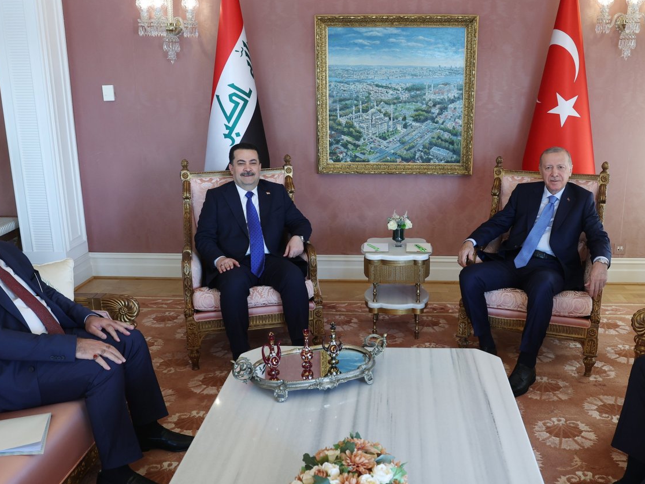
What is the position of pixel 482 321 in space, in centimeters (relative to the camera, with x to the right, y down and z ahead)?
(90, 45, 342)

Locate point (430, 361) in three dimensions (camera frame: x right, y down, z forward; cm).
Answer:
(45, 49, 253)

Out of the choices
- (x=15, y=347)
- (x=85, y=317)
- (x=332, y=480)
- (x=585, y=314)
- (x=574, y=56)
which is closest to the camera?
(x=332, y=480)

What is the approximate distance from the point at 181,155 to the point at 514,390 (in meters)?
3.05

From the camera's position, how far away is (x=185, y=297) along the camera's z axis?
3542 mm

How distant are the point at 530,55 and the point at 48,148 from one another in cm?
354

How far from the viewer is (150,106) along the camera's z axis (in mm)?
4787

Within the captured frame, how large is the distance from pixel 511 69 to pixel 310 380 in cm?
311

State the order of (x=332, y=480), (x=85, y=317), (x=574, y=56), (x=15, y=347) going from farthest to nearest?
(x=574, y=56) → (x=85, y=317) → (x=15, y=347) → (x=332, y=480)

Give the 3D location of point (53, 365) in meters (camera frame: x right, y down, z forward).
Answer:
(-1.00, 0.46, 2.37)

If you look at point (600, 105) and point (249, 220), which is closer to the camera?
point (249, 220)

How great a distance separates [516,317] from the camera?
11.0ft

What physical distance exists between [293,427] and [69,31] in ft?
12.6

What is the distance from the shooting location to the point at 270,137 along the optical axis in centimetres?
474

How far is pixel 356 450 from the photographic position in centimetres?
144

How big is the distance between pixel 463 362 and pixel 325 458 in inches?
48.0

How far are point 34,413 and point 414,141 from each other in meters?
3.18

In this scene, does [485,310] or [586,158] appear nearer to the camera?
[485,310]

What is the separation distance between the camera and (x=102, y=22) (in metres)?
4.68

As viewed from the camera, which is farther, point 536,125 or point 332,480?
point 536,125

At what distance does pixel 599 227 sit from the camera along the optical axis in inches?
134

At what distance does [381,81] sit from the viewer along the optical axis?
14.9 feet

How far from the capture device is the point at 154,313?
14.2 feet
